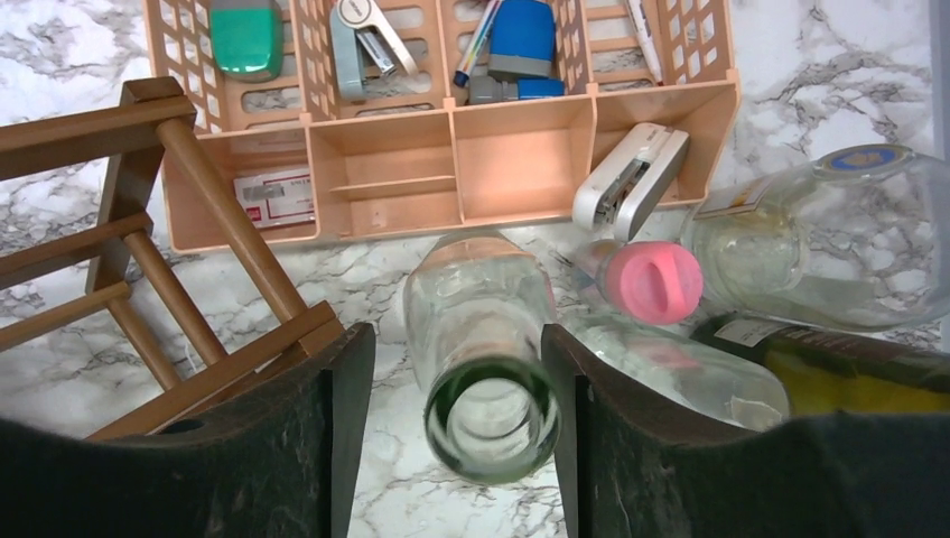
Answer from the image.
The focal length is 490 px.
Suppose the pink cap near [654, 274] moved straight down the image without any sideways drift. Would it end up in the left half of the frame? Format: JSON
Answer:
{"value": "no"}
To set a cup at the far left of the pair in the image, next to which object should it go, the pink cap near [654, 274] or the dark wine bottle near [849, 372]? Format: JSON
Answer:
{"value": "the pink cap"}
